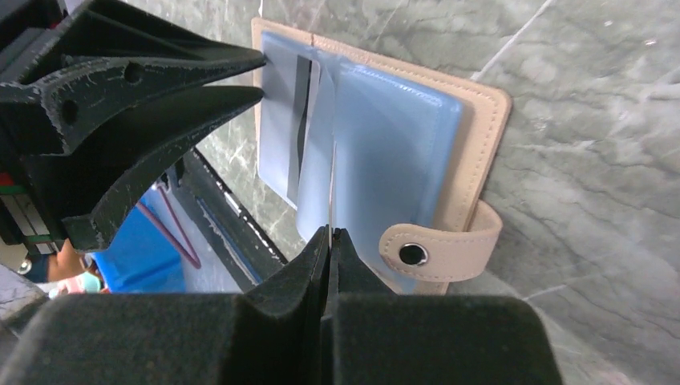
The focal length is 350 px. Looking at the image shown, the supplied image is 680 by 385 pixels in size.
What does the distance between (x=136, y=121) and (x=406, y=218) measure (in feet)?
0.442

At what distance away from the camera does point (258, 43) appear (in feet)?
0.679

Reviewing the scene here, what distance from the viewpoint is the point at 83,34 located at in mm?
139

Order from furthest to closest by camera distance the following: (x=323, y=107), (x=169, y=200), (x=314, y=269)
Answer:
(x=169, y=200)
(x=323, y=107)
(x=314, y=269)

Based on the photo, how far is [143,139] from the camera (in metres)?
0.158

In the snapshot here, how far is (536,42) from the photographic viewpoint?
10.2cm

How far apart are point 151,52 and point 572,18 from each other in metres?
0.167

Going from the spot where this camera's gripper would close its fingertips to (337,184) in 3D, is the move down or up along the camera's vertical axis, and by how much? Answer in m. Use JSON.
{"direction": "up", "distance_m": 0.022}

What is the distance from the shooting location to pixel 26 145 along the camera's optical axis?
10.1 centimetres

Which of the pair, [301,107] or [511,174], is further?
[301,107]

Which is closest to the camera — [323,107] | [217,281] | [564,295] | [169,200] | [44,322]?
[44,322]

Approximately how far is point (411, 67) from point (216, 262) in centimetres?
38.1

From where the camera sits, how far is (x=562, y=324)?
125 mm

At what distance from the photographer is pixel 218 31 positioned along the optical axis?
244mm

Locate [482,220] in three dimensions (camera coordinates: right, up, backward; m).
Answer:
(0.052, -0.011, -0.132)

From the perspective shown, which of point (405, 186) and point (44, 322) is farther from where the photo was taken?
point (405, 186)

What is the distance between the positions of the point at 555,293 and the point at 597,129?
5.9cm

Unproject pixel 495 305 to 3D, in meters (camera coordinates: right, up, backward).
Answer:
(0.014, -0.011, -0.033)

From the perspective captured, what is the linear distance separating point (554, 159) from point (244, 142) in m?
0.219

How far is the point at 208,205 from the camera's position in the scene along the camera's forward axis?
0.387 metres

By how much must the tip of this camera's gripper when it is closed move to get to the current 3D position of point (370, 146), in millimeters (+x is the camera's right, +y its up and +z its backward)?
(16, 38, -3)

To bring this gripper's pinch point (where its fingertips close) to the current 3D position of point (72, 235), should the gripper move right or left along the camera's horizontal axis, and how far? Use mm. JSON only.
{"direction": "left", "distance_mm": 97}

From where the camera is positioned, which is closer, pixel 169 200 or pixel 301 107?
pixel 301 107

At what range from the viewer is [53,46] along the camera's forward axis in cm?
11.6

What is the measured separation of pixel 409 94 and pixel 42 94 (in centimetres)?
11.4

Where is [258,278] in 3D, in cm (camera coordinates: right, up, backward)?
(-8.6, -8.6, -34.0)

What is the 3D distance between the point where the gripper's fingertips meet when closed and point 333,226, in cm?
3.7
